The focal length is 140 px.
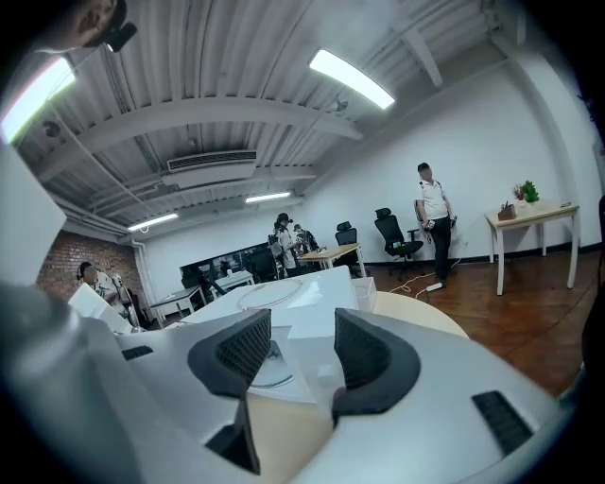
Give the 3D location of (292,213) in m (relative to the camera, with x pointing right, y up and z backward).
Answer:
(-0.300, 0.969, -5.073)

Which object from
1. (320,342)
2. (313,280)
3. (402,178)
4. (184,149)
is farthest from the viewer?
(402,178)

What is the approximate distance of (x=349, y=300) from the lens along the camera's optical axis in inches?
8.88

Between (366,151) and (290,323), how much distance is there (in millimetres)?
3243

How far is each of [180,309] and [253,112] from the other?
171.41 inches

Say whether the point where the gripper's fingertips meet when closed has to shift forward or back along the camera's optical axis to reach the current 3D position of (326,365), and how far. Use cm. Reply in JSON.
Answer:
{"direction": "forward", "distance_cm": 5.3}

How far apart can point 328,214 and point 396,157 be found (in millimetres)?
2222

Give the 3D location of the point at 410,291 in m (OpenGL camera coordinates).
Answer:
(1.521, -0.715, -1.629)

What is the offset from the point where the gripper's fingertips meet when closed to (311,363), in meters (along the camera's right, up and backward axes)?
(0.023, -0.129, -0.065)

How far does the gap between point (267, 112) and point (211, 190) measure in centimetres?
261.9

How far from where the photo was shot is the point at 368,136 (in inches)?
89.71

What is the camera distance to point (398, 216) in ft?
7.71

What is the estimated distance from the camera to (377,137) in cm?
215.3

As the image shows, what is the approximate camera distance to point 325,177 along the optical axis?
358.8 cm

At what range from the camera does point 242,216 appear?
433.3cm

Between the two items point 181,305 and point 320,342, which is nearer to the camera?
point 320,342

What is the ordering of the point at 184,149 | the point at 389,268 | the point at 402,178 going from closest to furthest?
the point at 184,149 → the point at 402,178 → the point at 389,268

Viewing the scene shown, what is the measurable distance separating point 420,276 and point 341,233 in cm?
172.4

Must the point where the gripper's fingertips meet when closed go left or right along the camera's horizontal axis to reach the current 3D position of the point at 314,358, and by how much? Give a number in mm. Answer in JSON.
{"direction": "right", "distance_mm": 26}

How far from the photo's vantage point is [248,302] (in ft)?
1.12

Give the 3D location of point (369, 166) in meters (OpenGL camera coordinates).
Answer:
(1.375, 1.477, -2.535)

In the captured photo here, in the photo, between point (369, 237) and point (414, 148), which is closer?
point (414, 148)

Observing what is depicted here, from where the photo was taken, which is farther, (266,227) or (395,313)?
(266,227)

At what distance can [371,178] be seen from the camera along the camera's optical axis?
8.447 ft

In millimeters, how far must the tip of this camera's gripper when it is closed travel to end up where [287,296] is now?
219

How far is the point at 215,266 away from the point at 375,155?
4.97 metres

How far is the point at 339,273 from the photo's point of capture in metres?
0.37
